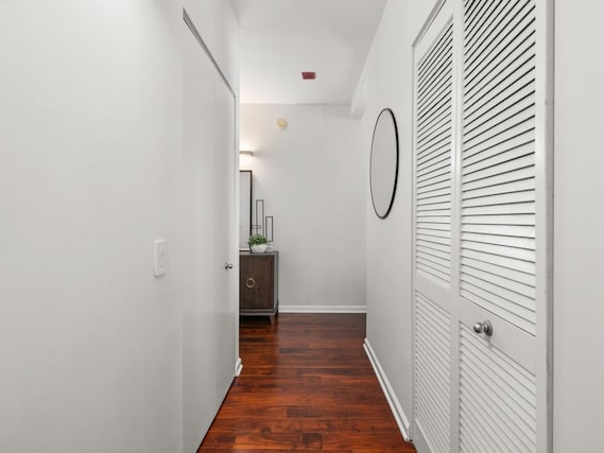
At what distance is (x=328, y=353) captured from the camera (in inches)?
128

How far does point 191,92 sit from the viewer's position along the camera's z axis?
174 centimetres

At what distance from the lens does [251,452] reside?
186cm

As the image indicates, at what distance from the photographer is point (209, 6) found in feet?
6.58

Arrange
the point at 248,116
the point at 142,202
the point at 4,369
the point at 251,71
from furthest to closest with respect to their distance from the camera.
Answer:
1. the point at 248,116
2. the point at 251,71
3. the point at 142,202
4. the point at 4,369

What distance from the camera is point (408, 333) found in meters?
1.97

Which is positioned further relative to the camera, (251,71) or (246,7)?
(251,71)

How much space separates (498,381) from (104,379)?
1086 mm

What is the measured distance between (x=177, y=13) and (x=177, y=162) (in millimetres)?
608

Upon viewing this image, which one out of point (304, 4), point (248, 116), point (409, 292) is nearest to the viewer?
point (409, 292)

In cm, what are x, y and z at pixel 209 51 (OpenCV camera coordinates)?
(-49, -93, 200)

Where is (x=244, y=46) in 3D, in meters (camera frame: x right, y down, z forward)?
(-0.47, -1.50, 3.11)

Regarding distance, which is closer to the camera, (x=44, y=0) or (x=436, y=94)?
(x=44, y=0)

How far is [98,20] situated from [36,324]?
2.44ft

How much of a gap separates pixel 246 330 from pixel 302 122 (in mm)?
2565

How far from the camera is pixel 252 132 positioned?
4.70 metres

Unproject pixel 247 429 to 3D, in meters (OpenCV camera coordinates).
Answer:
(-0.30, 1.12, 2.07)

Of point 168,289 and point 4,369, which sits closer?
point 4,369

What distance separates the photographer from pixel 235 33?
267cm

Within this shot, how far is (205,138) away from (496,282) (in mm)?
1538

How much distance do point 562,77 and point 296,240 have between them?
404cm

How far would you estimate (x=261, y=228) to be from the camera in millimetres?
4706

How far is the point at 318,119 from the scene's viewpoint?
4.67m
